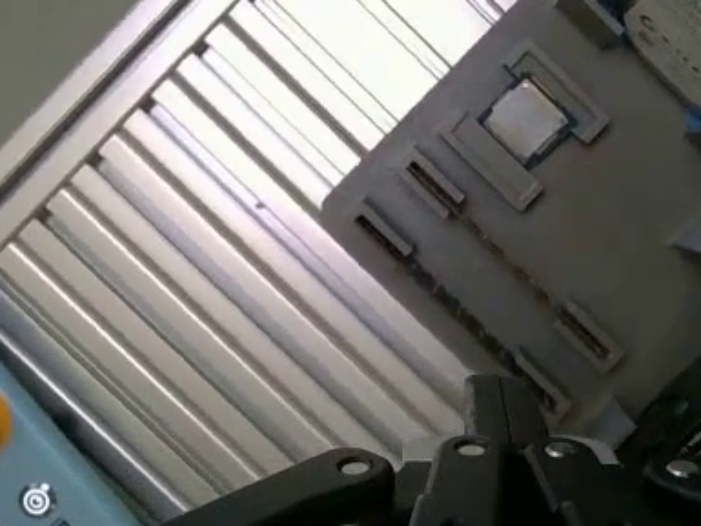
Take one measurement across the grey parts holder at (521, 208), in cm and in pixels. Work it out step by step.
Real size ≈ 16.6 cm
Opposite edges: (453, 346), (683, 116)
Size in the image = √((683 − 453)² + (346 − 116)²) = 325 px
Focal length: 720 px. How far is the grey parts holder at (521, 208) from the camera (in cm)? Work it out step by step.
Distance from the camera = focal length × real size / size in the image = 720 × 16.6 / 325 = 36.8 cm
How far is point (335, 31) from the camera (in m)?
0.369
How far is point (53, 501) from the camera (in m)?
0.344
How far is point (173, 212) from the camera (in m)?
0.373
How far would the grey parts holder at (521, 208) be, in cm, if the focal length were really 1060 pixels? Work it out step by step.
Distance from the camera = focal length × real size / size in the image = 1060 × 16.6 / 325 = 54.1 cm
